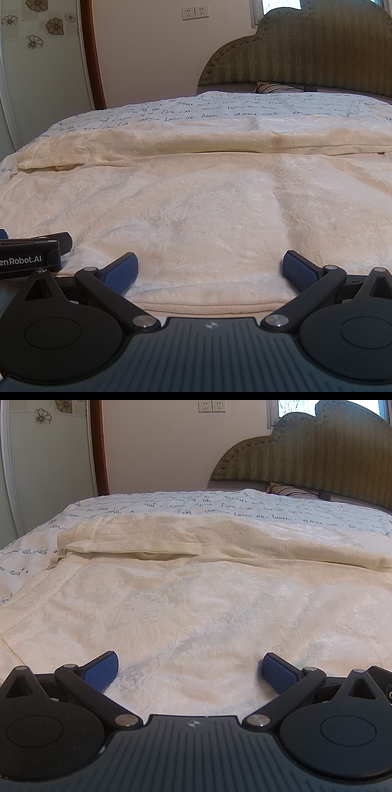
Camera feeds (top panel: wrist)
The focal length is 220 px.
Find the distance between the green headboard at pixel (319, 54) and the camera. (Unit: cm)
109.3 cm.

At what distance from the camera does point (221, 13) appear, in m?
1.112 m.

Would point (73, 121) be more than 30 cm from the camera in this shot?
Yes.

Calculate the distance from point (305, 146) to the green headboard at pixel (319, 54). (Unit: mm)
1376 mm.

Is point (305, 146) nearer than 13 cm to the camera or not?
No.

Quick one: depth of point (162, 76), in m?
1.410 m.

